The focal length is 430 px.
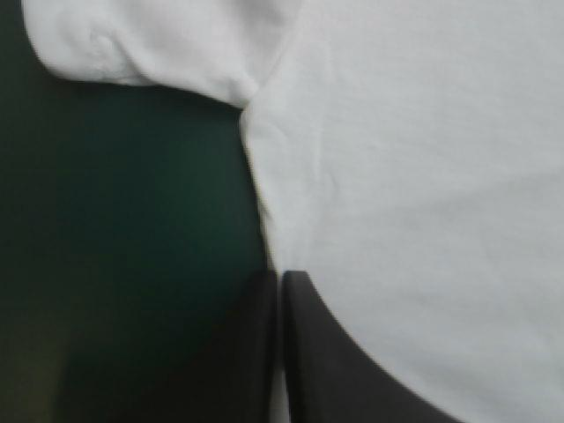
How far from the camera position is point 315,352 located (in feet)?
0.258

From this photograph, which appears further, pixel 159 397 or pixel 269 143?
pixel 269 143

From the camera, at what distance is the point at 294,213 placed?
12.5 centimetres

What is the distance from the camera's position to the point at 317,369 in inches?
2.87

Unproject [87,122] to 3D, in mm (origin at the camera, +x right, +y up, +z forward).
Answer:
(-52, 18, 119)

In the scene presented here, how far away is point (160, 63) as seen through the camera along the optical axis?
121 mm

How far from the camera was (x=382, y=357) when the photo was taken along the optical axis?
121 mm

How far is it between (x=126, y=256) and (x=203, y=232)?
0.067 feet

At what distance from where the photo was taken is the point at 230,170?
121 millimetres

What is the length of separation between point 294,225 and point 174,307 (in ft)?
0.128

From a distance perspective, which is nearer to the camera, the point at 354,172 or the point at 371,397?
the point at 371,397

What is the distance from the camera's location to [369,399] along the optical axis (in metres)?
0.064

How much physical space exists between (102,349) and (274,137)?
7.2 cm

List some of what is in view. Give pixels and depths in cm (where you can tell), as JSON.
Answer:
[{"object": "sleeve", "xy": [151, 44], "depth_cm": 12.1}, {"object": "T-shirt", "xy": [424, 176]}]

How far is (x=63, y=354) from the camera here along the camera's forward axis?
110 mm

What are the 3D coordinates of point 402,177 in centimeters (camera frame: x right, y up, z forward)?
(3.7, 0.4, 13.1)

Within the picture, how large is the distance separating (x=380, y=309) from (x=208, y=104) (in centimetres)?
7.5
